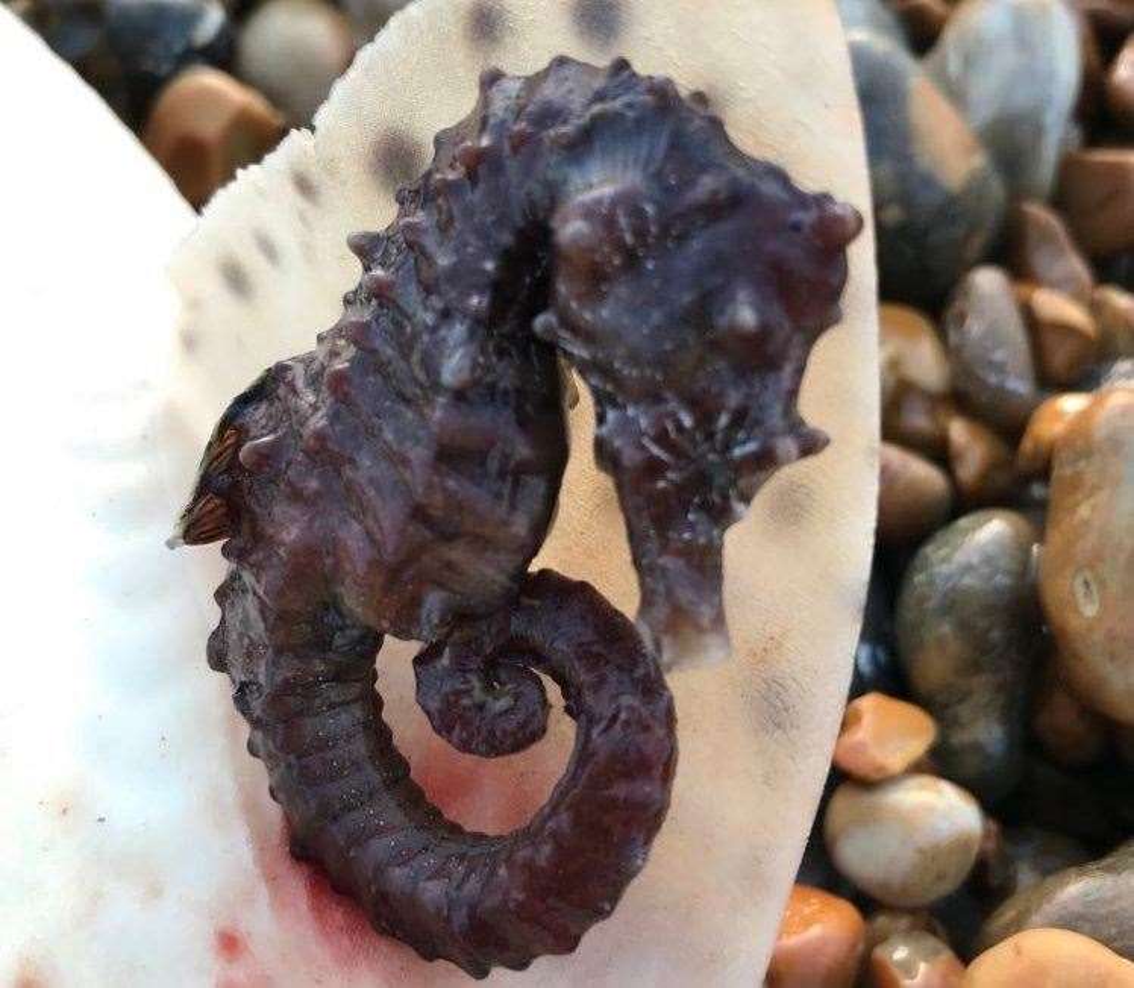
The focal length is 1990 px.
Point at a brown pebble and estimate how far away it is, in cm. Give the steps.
Pixel: (990, 350)
Edges: (974, 268), (1010, 434)
Apparent span = √((1010 − 974)² + (434 − 268)²) = 170 px
True span ≈ 1.8 cm
Depth = focal length × true span ÷ apparent span = 1990 × 1.8 ÷ 170 = 21.1 cm
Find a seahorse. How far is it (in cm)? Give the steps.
Pixel: (479, 488)
Edges: (373, 920), (661, 79)
Apparent span = √((661 − 373)² + (920 − 79)²) = 889 px
True span ≈ 6.2 cm
Depth = focal length × true span ÷ apparent span = 1990 × 6.2 ÷ 889 = 13.9 cm
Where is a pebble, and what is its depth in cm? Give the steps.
Pixel: (972, 646)
Edges: (969, 515), (981, 797)
Apparent span = √((981 − 969)² + (797 − 515)²) = 282 px
True span ≈ 2.6 cm
Depth = focal length × true span ÷ apparent span = 1990 × 2.6 ÷ 282 = 18.3 cm
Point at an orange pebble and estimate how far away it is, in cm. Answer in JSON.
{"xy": [883, 737], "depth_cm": 17.7}
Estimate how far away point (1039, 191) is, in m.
0.22
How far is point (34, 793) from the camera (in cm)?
15.3
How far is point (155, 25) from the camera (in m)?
0.23
